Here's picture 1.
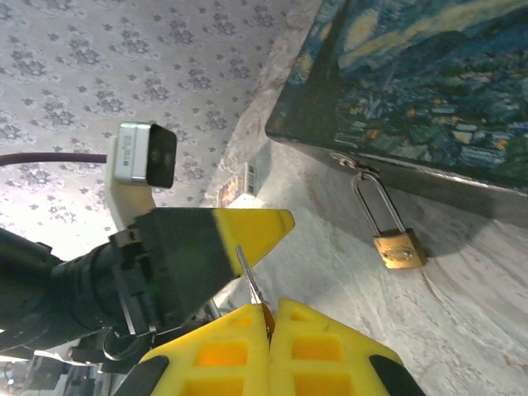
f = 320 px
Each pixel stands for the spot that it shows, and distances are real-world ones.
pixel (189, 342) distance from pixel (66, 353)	346 mm
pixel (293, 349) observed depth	69 mm
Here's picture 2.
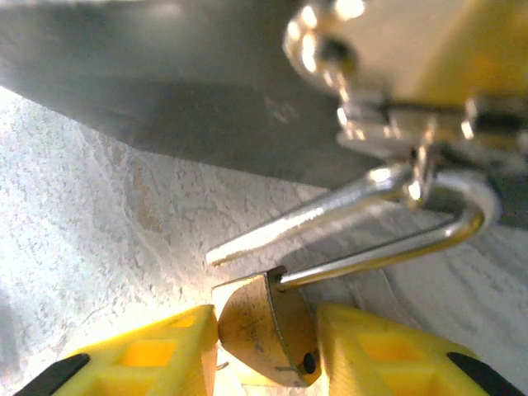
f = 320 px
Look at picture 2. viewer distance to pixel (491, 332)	80 mm
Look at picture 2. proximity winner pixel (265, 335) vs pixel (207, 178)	Pixel (265, 335)
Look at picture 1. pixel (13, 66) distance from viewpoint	520 mm
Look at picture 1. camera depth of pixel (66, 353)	329 mm
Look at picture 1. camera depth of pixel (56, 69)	542 mm
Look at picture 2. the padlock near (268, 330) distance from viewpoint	82 mm
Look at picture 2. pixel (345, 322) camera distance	79 mm
